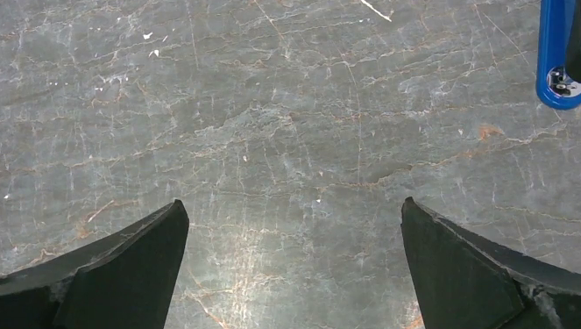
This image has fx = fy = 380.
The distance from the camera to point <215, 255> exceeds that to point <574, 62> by 77 millimeters.
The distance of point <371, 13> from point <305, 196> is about 184 millimeters.
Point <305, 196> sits 333 millimeters from the camera.
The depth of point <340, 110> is 343 millimeters.
